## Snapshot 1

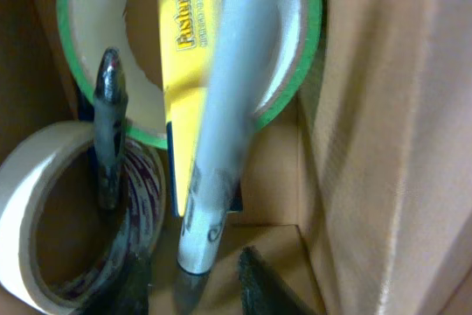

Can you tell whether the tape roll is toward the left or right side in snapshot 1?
left
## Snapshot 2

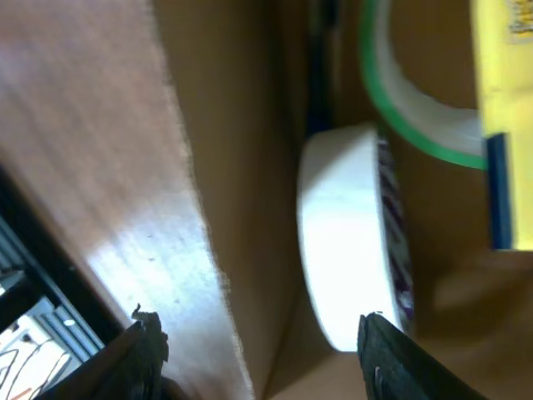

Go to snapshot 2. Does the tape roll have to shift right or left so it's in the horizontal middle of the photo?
left
